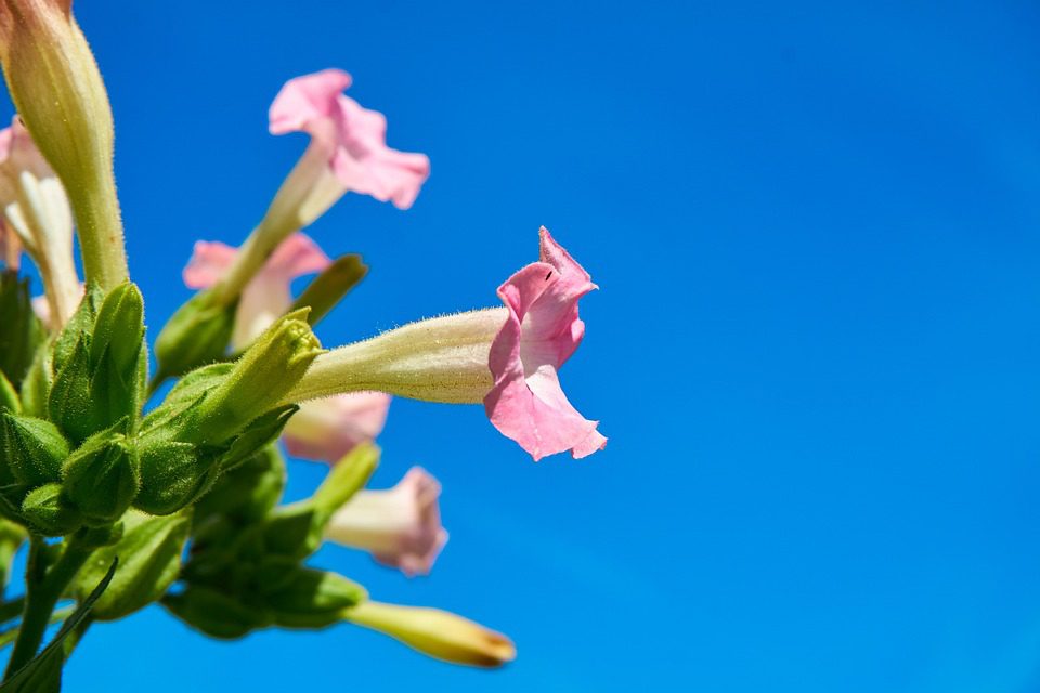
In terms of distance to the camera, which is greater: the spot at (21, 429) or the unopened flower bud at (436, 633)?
When the spot at (21, 429) and the unopened flower bud at (436, 633) are compared by camera distance, the farther is the unopened flower bud at (436, 633).
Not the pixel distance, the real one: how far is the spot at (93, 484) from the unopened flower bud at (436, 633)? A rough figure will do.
The estimated distance from the unopened flower bud at (436, 633) to the spot at (93, 484) is 9 cm.
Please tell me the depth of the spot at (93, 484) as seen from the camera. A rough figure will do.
The distance from the camera to the spot at (93, 484) is 15 cm.
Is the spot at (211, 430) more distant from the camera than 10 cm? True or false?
true
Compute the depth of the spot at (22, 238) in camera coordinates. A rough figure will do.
The spot at (22, 238) sits 20 cm from the camera.
